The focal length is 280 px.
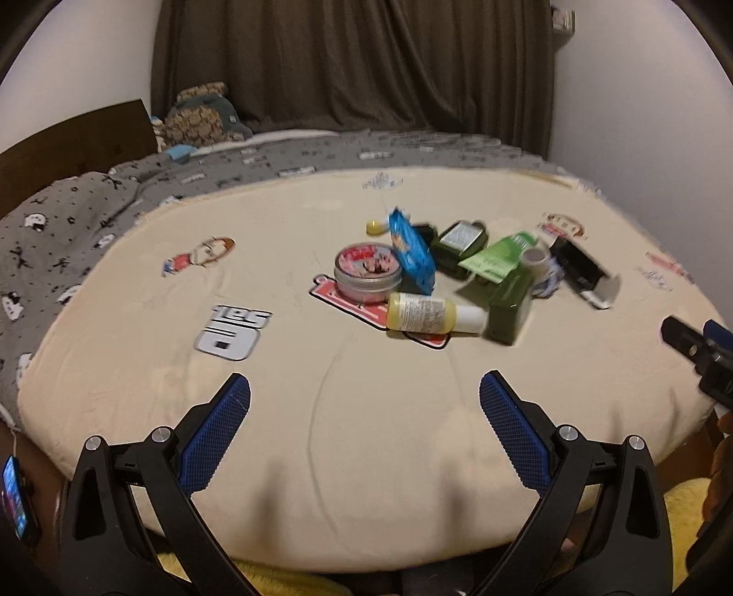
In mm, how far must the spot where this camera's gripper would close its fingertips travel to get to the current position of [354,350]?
92

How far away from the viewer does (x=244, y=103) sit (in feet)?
4.211

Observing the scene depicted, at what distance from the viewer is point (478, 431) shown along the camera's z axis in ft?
0.536

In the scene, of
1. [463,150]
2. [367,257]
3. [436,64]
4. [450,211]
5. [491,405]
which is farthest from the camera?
[436,64]

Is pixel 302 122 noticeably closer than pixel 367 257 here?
No

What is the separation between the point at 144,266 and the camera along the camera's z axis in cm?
34.9

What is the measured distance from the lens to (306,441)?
0.539 ft

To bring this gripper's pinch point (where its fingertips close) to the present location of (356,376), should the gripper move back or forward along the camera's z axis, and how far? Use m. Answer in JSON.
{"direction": "forward", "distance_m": 0.072}

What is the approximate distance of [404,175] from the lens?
1.849 feet

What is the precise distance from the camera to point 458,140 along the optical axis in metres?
1.037

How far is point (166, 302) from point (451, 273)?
33.4cm

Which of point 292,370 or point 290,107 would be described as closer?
point 292,370

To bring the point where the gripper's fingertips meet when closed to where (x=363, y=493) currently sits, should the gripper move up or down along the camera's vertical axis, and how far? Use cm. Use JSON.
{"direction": "down", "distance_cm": 8.6}

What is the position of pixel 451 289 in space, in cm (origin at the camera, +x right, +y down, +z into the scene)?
(8.5, -0.5, 27.9)

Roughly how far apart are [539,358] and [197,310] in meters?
0.337

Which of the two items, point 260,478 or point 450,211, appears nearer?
point 260,478

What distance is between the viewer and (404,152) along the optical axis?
75.7 cm

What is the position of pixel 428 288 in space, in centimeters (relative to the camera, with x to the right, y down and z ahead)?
(5.8, -0.6, 26.5)

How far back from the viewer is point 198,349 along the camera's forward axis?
0.725 feet

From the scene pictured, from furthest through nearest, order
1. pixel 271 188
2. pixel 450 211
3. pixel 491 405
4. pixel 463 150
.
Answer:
pixel 463 150, pixel 271 188, pixel 450 211, pixel 491 405

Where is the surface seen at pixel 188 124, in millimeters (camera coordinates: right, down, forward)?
(-1013, -972, 1146)

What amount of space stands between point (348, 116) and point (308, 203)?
1203 mm

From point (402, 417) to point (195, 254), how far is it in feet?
1.204

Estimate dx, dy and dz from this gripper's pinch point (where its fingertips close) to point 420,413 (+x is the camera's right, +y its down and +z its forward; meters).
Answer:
(0.036, 0.045, 0.047)

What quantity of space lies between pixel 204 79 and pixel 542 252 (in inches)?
76.40

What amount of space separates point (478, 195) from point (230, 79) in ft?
5.408

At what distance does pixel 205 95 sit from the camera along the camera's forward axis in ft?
3.729
